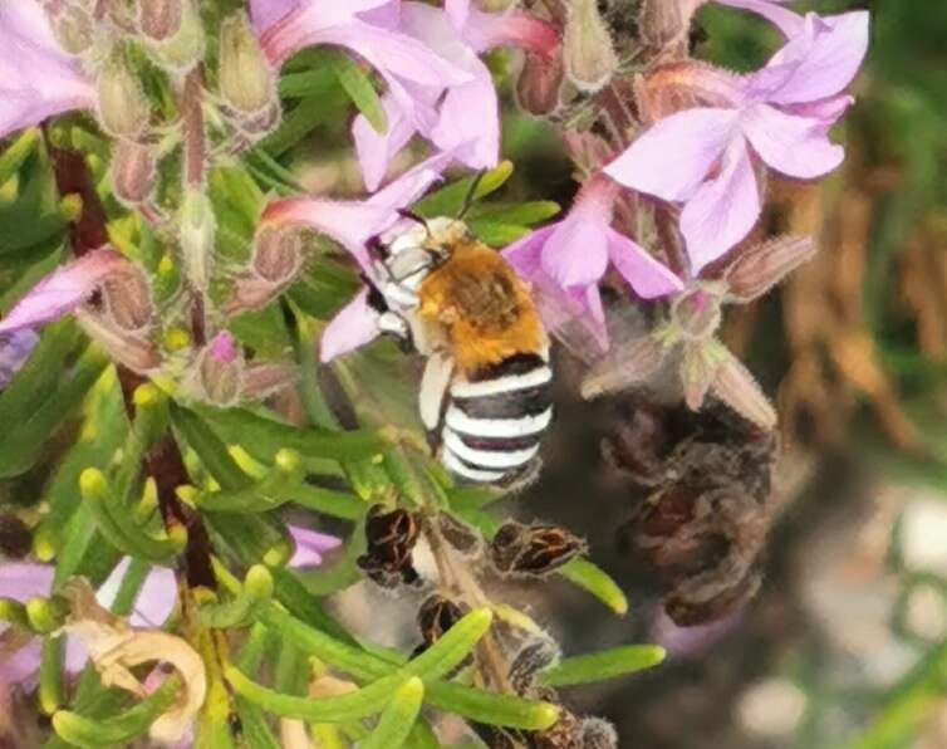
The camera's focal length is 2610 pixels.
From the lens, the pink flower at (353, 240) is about 12 centimetres away.
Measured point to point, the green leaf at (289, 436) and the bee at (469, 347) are 1 centimetre apart.
